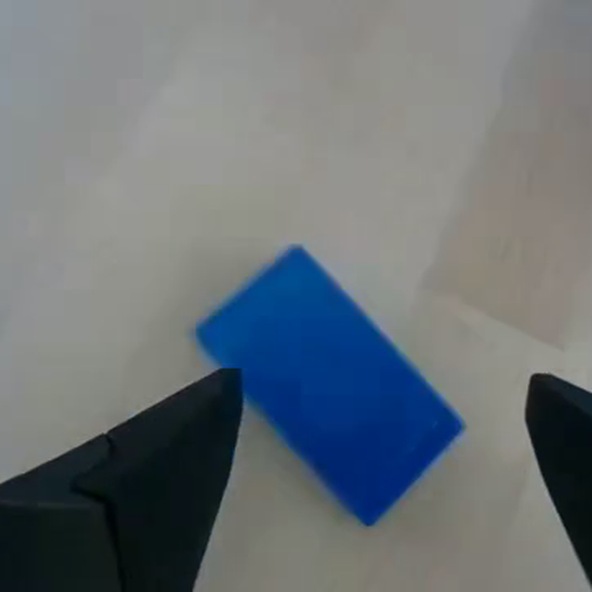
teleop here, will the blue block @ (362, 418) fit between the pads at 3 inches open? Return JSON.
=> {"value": true}
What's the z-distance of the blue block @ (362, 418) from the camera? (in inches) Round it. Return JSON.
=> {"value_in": 5}
